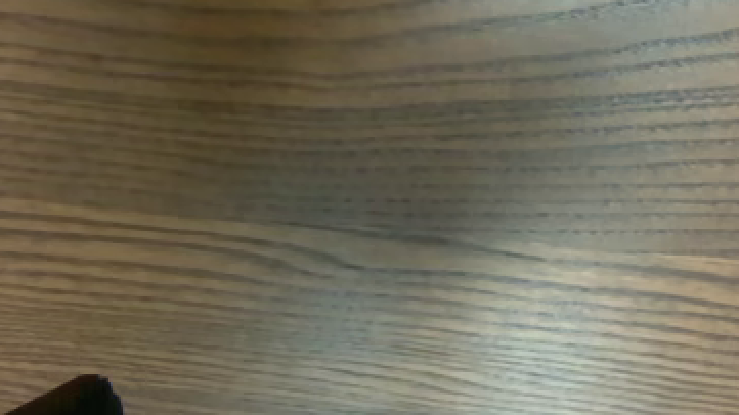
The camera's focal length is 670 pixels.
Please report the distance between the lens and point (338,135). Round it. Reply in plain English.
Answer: I'd say 8 in.
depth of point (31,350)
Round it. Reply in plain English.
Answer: It's 10 in away.
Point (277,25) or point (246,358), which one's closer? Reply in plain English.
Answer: It's point (277,25).
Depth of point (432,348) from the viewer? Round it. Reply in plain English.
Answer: It's roughly 9 in from the lens.
